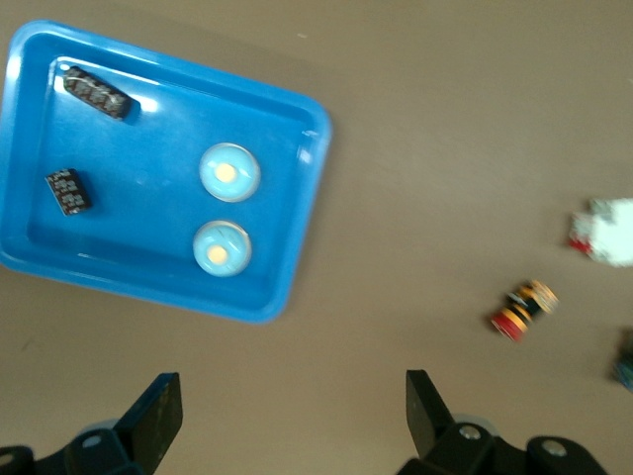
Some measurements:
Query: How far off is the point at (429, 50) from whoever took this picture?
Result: It's roughly 0.44 m from the lens.
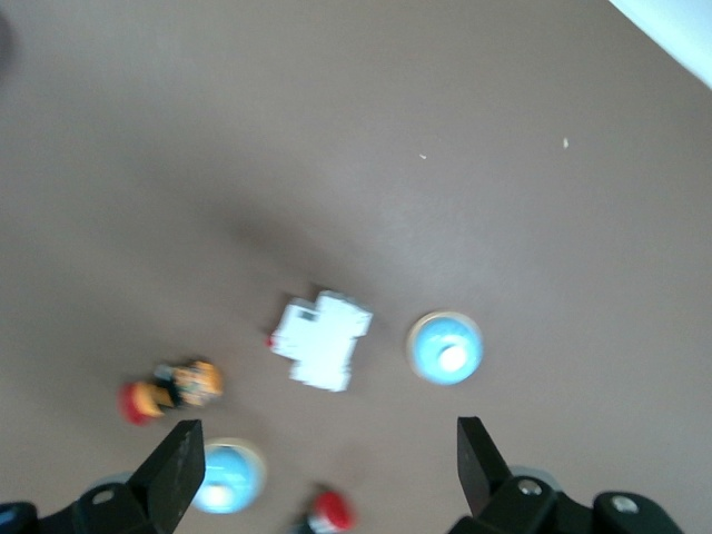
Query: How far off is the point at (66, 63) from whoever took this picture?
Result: It's roughly 0.37 m from the lens.
